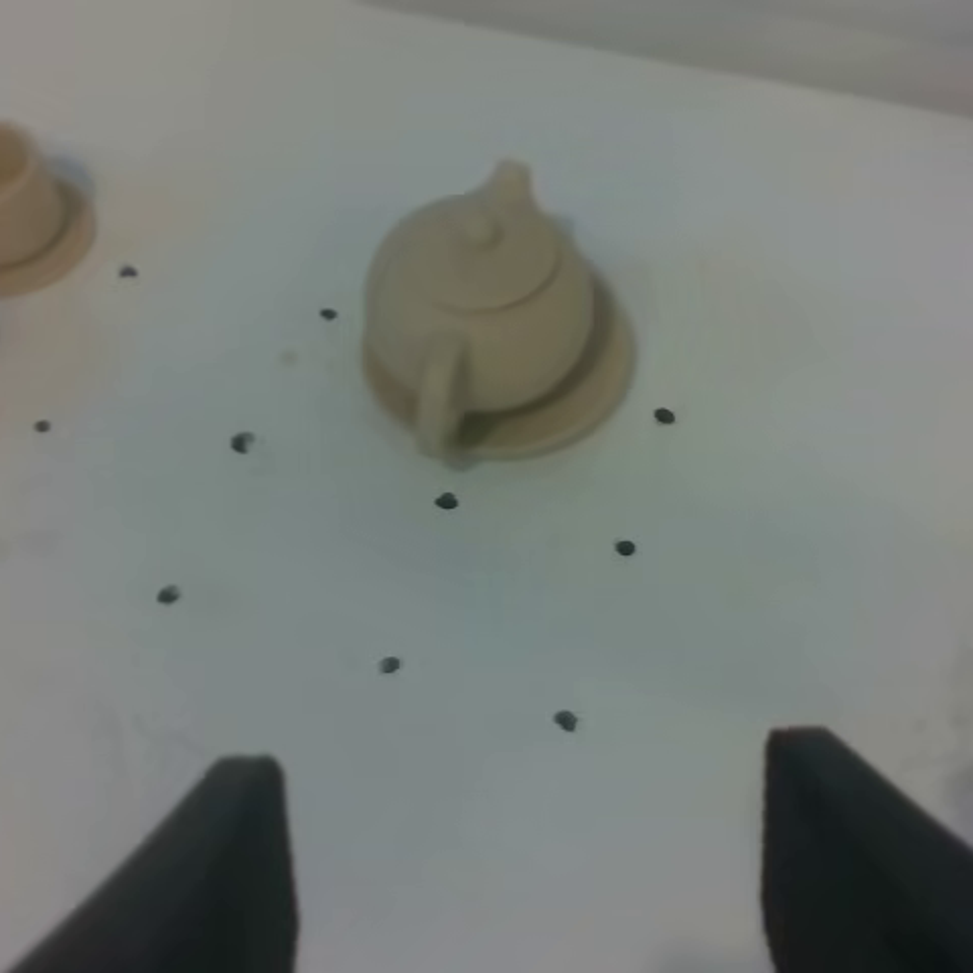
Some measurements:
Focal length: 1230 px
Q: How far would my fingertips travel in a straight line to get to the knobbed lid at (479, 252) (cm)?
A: 34.4 cm
